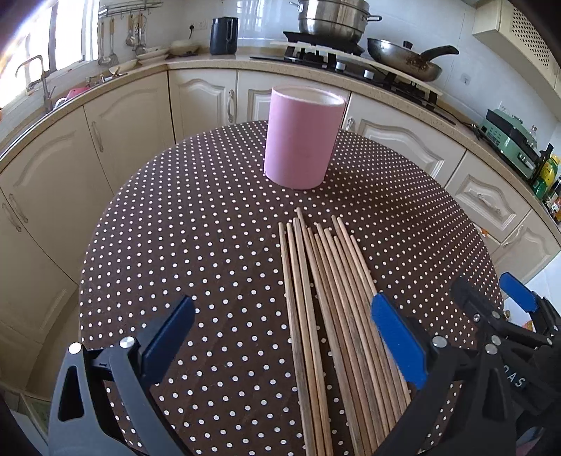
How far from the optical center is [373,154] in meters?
0.349

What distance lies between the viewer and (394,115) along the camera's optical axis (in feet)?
1.743

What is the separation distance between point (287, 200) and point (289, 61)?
0.671 meters

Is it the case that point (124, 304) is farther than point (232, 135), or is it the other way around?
point (232, 135)

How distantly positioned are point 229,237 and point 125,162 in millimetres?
920

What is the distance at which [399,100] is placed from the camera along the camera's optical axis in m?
0.484

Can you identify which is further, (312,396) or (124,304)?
(124,304)

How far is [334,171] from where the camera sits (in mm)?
289

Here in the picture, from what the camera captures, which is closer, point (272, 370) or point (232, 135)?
point (272, 370)

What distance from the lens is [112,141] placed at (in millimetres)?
622

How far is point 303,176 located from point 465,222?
29.6 cm

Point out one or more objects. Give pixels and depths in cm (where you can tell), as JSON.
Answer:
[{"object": "pink cup", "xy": [303, 140]}, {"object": "round table", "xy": [175, 228], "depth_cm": 19.3}, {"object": "steel pot", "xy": [333, 19]}, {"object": "wok", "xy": [403, 58]}]

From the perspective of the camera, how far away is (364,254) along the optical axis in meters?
0.203

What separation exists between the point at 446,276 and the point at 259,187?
248mm

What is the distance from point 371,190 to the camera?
0.894 feet

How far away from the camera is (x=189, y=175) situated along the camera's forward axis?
247mm

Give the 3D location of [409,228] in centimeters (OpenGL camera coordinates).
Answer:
(15.8, 0.8, -23.8)

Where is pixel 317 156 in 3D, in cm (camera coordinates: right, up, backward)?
(3.9, 8.8, -23.0)
